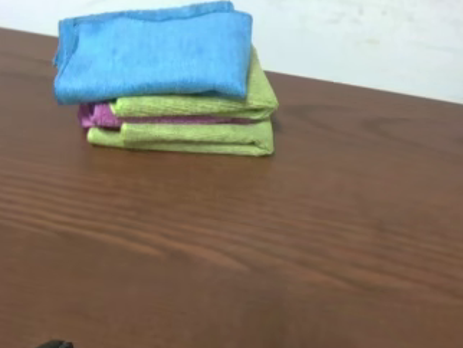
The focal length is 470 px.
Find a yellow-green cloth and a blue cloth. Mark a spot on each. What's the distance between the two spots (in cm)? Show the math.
Yellow-green cloth: pixel (212, 138), depth ≈ 42.7 cm
Blue cloth: pixel (167, 51), depth ≈ 40.8 cm
Offset in the image plane ≈ 8.3 cm
Depth offset = 42.7 − 40.8 = 1.9 cm
Straight-line distance = √(offset in the image plane² + depth offset²) = √(8.3² + 1.9²) = 8.5 cm
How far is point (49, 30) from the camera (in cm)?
63.2
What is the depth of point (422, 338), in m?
0.301
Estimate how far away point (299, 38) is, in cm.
60.7
